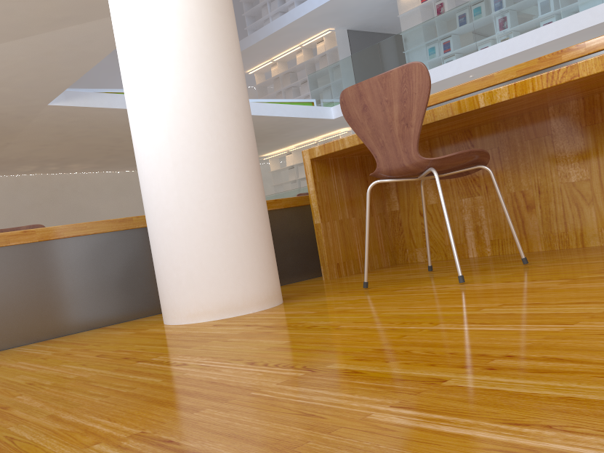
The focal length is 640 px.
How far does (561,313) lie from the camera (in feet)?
4.08

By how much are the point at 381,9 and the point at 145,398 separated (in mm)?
12279

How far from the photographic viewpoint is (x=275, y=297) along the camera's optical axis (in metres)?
2.20

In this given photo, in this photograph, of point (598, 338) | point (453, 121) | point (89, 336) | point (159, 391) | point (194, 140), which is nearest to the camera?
point (598, 338)

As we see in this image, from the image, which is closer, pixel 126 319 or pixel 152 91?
pixel 152 91

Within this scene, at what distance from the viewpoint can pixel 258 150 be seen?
46.4ft

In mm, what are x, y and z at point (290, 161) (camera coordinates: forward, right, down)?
(14774, -268, -1492)

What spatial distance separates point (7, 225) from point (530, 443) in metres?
13.4

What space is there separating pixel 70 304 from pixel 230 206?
0.79 meters

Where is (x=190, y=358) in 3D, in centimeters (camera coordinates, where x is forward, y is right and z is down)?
(143, -25, 29)

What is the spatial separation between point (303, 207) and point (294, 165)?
1146cm

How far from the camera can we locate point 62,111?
9.26 meters

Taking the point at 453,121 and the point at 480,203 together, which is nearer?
the point at 453,121

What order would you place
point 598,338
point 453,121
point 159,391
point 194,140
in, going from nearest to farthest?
point 598,338, point 159,391, point 194,140, point 453,121

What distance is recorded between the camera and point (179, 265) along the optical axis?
210cm

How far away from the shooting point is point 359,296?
2085 mm

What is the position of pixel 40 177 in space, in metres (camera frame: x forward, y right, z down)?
(13.13, -5.35, -1.00)

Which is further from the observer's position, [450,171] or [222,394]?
[450,171]

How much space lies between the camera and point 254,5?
17.2 m

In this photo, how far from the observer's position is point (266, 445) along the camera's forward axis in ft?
2.44

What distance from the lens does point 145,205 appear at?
7.21 feet

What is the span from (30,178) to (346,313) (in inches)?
498

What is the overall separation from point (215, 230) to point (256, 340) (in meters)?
0.64
